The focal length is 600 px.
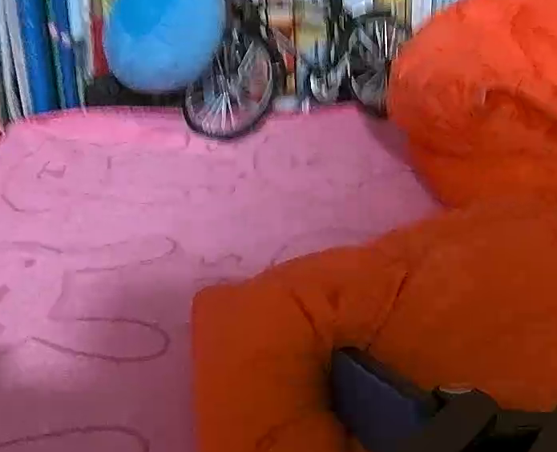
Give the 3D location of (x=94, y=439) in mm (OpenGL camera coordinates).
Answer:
(-51, -63, -162)

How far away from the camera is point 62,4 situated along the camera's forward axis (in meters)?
0.313

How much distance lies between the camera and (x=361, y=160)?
1.036ft

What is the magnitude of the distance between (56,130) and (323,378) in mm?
261

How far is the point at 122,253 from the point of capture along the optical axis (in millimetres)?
242

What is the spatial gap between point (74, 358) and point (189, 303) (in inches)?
1.88

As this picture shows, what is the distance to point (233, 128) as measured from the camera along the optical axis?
328mm

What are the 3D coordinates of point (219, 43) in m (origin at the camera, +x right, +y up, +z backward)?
(-0.030, 0.101, -0.320)

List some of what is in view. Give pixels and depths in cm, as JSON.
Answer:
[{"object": "blue plush ball", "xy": [163, 23], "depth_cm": 29.4}, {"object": "toy bicycle", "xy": [330, 74], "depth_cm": 35.3}, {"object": "pink blanket", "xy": [21, 207], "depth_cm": 27.0}]

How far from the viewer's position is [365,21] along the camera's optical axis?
364 mm

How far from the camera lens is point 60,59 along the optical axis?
1.086 ft

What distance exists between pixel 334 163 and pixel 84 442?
198 millimetres

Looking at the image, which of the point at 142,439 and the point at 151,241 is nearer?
the point at 142,439

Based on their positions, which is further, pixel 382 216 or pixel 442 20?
pixel 442 20

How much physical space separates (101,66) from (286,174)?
0.429ft

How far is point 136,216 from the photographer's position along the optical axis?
26.5 cm

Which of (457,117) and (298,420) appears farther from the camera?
(457,117)

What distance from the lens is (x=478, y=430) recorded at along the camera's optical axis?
0.289 feet
